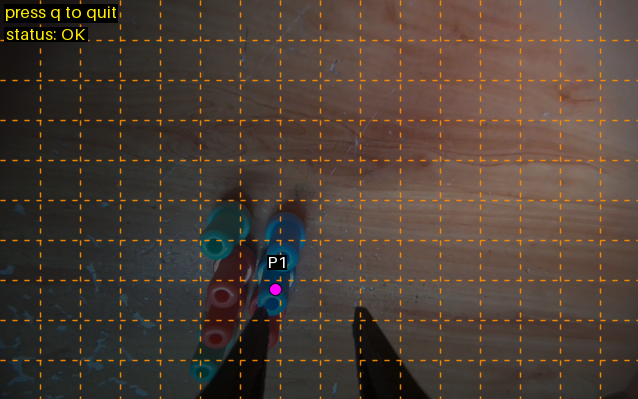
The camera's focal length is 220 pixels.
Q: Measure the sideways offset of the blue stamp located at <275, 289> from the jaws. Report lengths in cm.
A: Best guess: 2.2 cm to the left.
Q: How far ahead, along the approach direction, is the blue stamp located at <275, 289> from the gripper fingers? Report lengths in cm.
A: Something like 2.7 cm.
